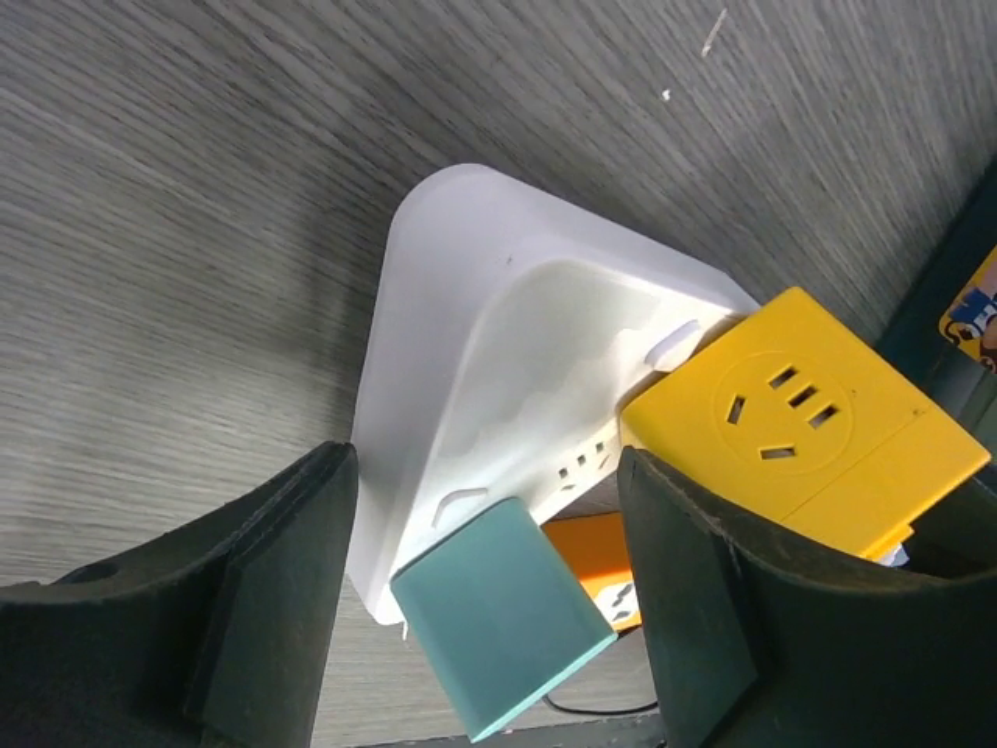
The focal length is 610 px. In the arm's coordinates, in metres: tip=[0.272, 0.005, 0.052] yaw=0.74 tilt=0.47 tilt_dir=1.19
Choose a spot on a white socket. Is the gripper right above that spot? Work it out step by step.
White socket: pixel (454, 298)
Where the gripper would land: (486, 452)
Error right in the image ≈ -0.009 m
Error up in the image ≈ 0.052 m
Image right, in the arm's axes = (cos(yaw), sin(yaw)) = (cos(0.74), sin(0.74)) = (0.738, 0.674)
Image up, in the arm's axes = (-sin(yaw), cos(yaw)) = (-0.674, 0.738)
Move = error right × image right + error up × image up = -0.009 × (0.738, 0.674) + 0.052 × (-0.674, 0.738) = (-0.042, 0.032) m
Target = tip + move = (0.272, 0.005) + (-0.042, 0.032) = (0.230, 0.037) m
Length of the move = √((-0.042)² + 0.032²) = 0.053 m
Lined up (within 0.02 m)? 0.053 ≥ 0.02, so no
